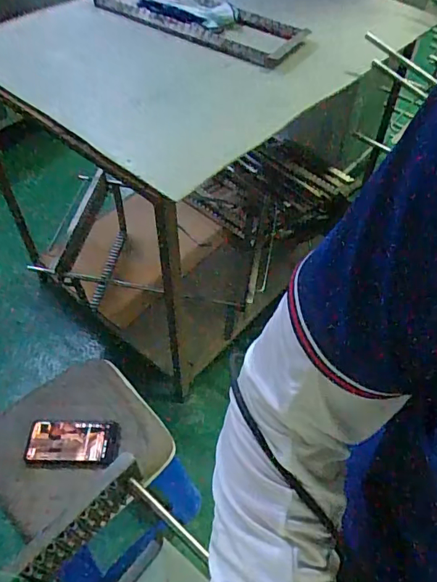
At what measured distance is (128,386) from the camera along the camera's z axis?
1.006m

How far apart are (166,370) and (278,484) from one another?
1.219 m

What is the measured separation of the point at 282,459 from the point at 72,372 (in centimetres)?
80.6

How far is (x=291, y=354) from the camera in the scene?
0.911 ft

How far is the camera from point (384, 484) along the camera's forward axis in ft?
1.035

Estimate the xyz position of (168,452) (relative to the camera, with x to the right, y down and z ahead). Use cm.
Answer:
(-9.7, 31.4, 91.6)

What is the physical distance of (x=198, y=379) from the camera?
151.2cm

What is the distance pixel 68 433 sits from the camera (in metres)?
0.919

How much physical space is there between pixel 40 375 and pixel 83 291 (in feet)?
1.274

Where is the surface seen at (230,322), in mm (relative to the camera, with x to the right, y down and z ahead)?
(38, 100, 1471)

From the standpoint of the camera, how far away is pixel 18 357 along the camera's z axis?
156.2 cm

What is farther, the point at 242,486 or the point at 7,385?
the point at 7,385

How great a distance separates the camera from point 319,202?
176.4cm

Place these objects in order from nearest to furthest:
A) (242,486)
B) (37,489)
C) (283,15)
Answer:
(242,486)
(37,489)
(283,15)

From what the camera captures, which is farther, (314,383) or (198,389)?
(198,389)

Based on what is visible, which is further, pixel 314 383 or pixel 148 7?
pixel 148 7

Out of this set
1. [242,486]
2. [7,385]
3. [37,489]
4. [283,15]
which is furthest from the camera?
[7,385]

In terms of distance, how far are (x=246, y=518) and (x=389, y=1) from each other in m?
1.726

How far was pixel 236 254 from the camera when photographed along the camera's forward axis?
1.766 m

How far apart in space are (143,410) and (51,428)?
0.177m

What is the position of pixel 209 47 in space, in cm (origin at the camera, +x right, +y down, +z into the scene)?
(-2.3, -63.2, 121.7)

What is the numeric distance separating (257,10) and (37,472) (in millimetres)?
1264

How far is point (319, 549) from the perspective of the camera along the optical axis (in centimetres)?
29.1
